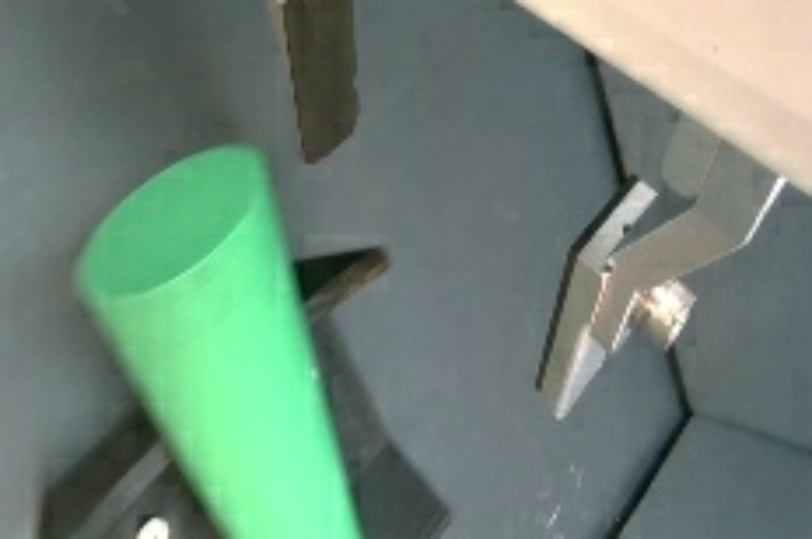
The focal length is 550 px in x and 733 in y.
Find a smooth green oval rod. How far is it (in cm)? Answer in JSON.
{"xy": [190, 281], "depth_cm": 11.0}
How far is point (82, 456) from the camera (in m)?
0.20
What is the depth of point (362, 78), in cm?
25.5
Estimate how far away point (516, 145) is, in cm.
30.6
